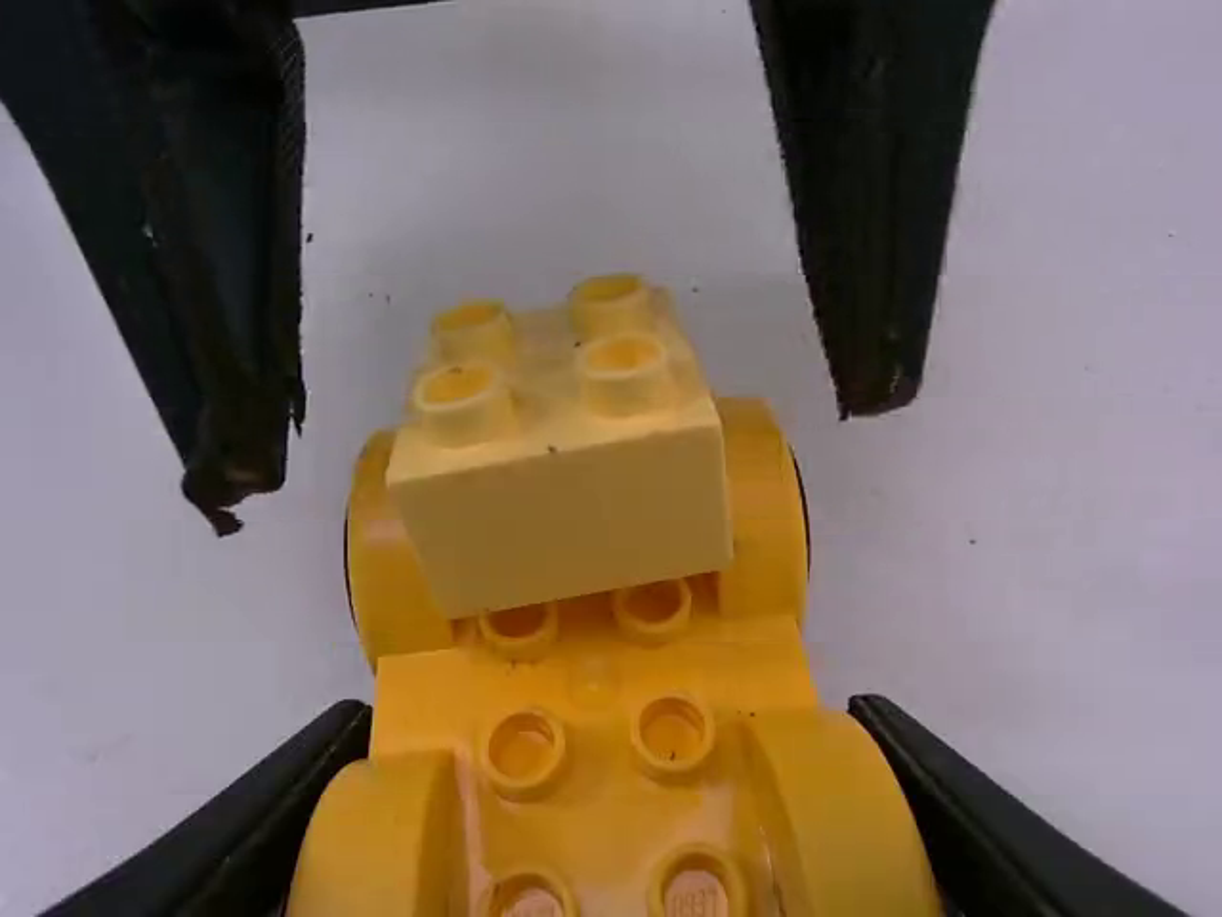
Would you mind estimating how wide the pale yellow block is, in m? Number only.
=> 0.034
